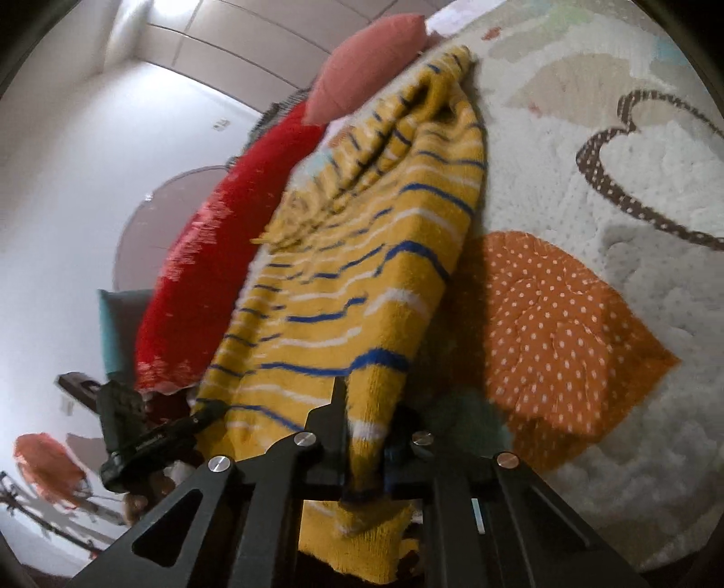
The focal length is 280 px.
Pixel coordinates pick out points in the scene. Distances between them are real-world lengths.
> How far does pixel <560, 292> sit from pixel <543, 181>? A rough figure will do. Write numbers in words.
Seven centimetres
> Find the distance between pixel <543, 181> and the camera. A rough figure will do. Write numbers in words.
Eleven centimetres
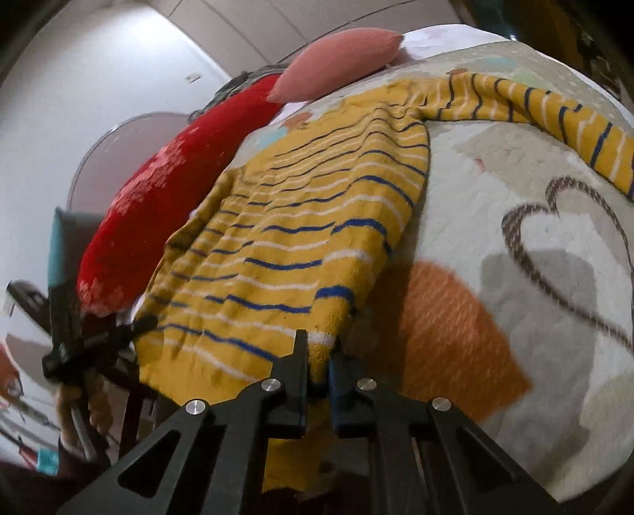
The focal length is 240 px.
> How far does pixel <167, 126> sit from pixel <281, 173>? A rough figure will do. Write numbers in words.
One hundred sixty-three centimetres
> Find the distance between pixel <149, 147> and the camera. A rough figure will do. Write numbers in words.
One hundred twenty centimetres
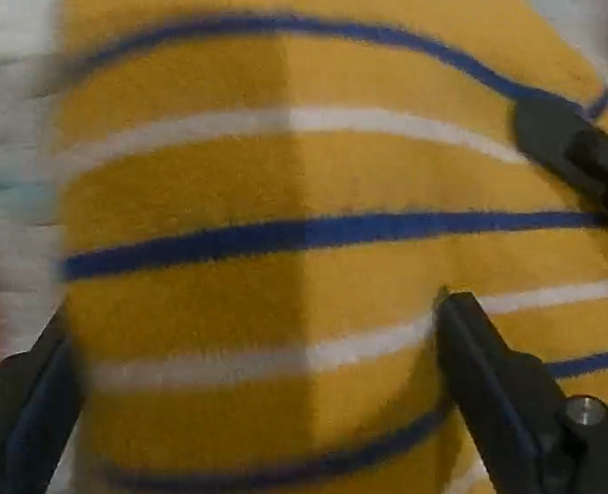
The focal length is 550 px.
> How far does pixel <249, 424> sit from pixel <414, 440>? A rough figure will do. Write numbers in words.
Four centimetres
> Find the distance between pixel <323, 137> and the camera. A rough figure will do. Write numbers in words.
Eleven centimetres
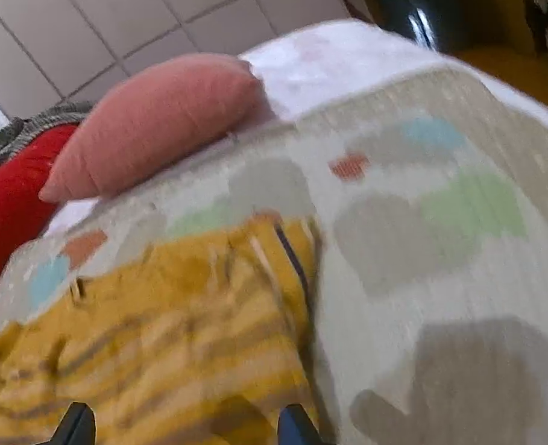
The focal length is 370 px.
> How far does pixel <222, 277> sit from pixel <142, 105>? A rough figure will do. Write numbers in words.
Forty centimetres
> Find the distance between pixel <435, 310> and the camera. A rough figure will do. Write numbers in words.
Twenty-one centimetres
